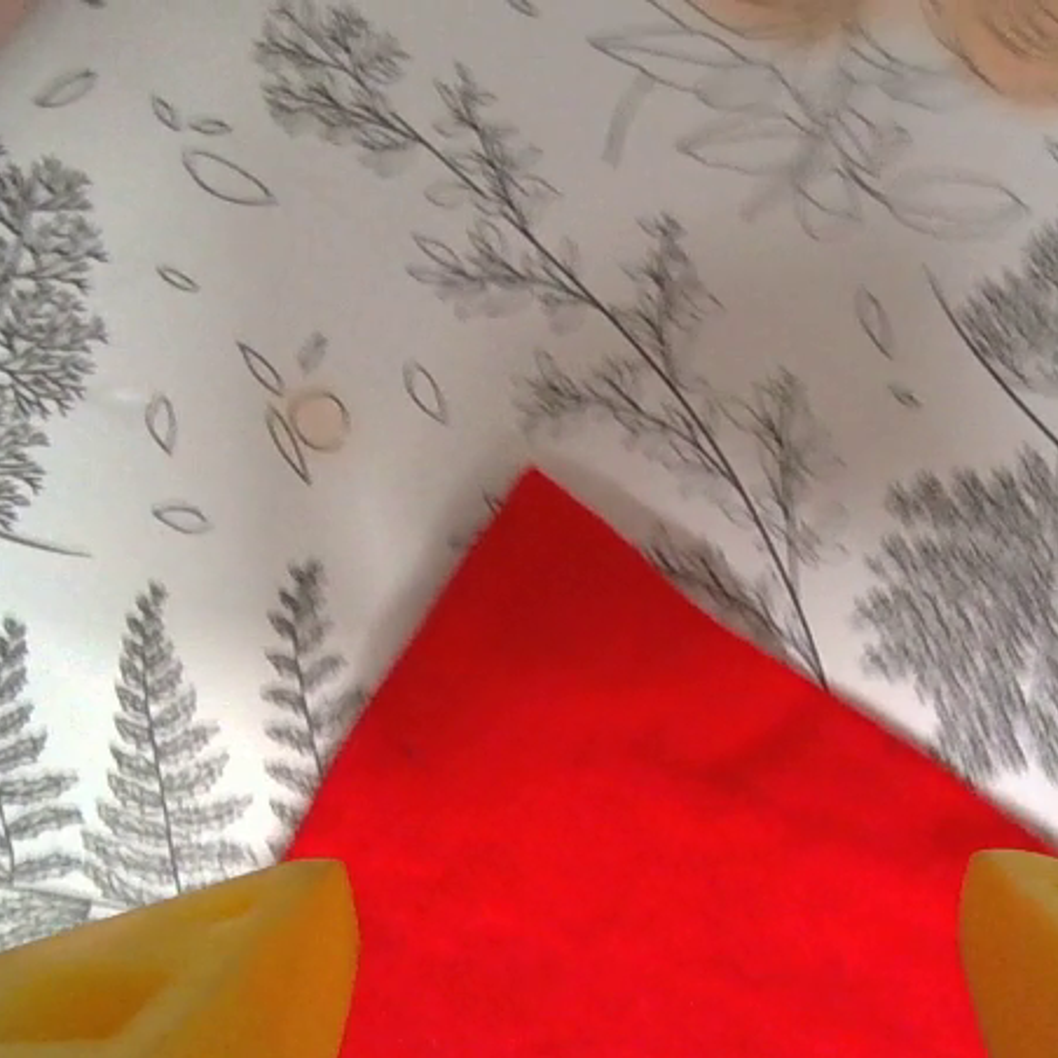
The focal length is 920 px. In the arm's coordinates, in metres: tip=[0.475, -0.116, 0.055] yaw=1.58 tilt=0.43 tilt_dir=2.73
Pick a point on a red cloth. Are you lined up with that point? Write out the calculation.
Red cloth: at (656, 878)
Going straight down, the gripper lands at: (610, 796)
Offset right in the picture ~ 0.007 m
Offset up in the picture ~ -0.012 m
Picture right, in the arm's axes = (cos(yaw), sin(yaw)) = (cos(1.58), sin(1.58)) = (-0.009, 1.000)
Picture up, in the arm's axes = (-sin(yaw), cos(yaw)) = (-1.000, -0.009)
Move = offset right * picture right + offset up * picture up = 0.007 * (-0.009, 1.000) + (-0.012) * (-1.000, -0.009) = (0.012, 0.007) m
Goal = tip + move = (0.475, -0.116) + (0.012, 0.007) = (0.487, -0.109) m
Length of the move = sqrt(0.012**2 + 0.007**2) = 0.014 m
Lined up (within 0.02 m)? 0.014 < 0.02, so yes
